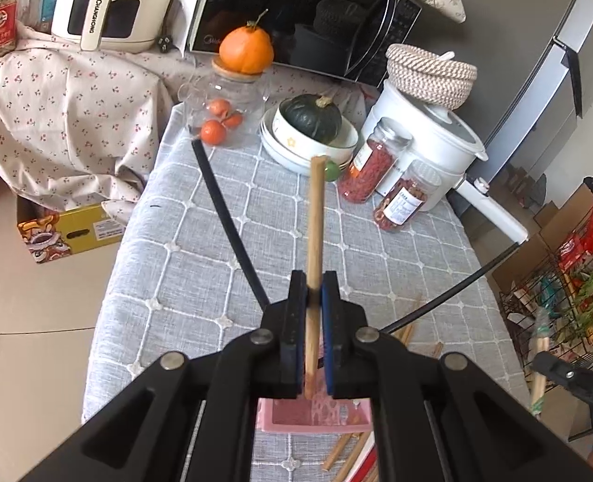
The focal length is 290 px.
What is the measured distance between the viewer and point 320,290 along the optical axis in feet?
0.38

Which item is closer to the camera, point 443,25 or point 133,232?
point 133,232

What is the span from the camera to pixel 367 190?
1.484ft

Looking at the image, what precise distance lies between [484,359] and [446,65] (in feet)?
1.52

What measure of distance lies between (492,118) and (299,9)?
50.3 cm

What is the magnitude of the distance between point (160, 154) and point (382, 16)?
1.645ft

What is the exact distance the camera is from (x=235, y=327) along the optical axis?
27.3 cm

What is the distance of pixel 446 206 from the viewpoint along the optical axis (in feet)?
1.93

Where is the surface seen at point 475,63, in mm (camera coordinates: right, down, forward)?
(444, -430, 511)

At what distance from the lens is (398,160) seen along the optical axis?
1.426ft

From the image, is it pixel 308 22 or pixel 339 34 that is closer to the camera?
pixel 308 22

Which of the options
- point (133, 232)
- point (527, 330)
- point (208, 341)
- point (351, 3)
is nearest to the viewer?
point (208, 341)

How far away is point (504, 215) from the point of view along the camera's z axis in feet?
1.52

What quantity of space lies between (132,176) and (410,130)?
518 mm

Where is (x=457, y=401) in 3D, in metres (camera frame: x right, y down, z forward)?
(0.036, 0.039, 0.052)

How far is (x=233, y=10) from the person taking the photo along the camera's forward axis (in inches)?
13.32

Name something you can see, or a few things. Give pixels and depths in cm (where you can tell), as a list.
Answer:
- bare wooden chopstick (314,217)
- grey checked tablecloth (185,278): 28.2 cm
- pink perforated basket (312,416)

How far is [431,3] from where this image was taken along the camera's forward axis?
1.305ft
